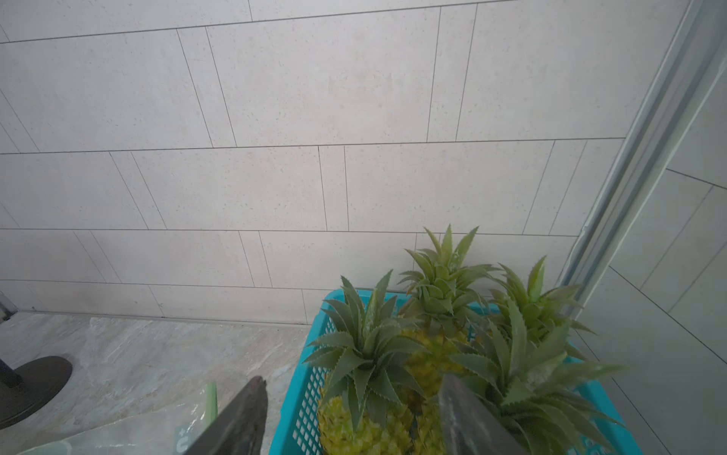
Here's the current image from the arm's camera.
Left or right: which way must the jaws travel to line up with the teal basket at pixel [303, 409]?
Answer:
Left
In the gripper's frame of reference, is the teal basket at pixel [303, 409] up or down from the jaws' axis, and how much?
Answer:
8.7 inches down
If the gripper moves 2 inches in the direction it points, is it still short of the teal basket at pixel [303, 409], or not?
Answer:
Yep
